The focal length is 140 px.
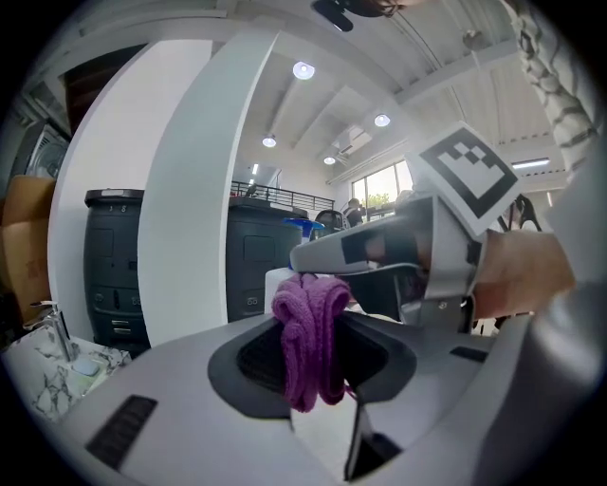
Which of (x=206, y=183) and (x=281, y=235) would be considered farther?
(x=281, y=235)

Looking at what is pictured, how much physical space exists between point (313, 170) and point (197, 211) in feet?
22.789

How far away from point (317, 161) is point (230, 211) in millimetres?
6941

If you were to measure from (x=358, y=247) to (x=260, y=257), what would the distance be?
0.629 m

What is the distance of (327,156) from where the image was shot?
567.1cm

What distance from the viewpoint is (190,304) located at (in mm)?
273

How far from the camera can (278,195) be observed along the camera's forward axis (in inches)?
232.71

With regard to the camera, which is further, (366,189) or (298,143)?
(366,189)

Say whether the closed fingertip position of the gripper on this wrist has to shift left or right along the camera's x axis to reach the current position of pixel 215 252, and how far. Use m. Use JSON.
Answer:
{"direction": "left", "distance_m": 0.222}

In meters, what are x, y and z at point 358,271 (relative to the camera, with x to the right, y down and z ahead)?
(0.035, 0.020, 0.091)

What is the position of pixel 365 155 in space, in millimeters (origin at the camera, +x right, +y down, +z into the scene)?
(2410, -3508, 5036)

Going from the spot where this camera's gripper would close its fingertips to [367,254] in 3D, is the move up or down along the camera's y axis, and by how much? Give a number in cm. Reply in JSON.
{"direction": "up", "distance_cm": 4.5}

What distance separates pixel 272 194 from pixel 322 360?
6.233 metres

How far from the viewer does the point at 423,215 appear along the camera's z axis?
65 mm

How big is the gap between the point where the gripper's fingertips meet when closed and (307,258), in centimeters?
4.1

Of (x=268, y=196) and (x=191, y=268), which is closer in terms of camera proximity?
(x=191, y=268)

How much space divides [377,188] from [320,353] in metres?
6.511

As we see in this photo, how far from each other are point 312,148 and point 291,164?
1149 mm

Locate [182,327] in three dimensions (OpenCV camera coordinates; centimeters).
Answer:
(-30.4, 21.3, 25.7)

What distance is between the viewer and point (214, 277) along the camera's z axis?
306 millimetres

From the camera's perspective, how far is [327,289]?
0.091 m

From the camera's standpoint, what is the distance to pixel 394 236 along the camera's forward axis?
7.9 centimetres

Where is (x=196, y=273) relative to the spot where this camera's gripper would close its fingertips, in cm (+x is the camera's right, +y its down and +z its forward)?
(-26.4, 2.1, 17.6)

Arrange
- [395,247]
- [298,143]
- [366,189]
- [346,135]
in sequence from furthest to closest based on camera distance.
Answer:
[366,189] → [298,143] → [346,135] → [395,247]

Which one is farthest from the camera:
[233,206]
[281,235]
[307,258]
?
[281,235]

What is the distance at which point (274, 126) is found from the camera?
14.460 feet

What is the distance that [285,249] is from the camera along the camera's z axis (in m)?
0.759
